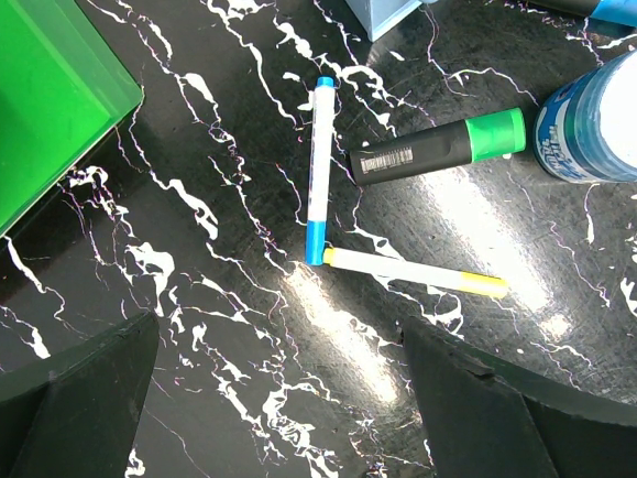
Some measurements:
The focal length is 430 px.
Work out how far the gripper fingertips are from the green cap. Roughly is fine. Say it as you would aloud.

Twenty centimetres.

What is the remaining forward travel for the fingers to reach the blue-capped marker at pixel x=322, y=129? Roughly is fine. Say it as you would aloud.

Seventeen centimetres.

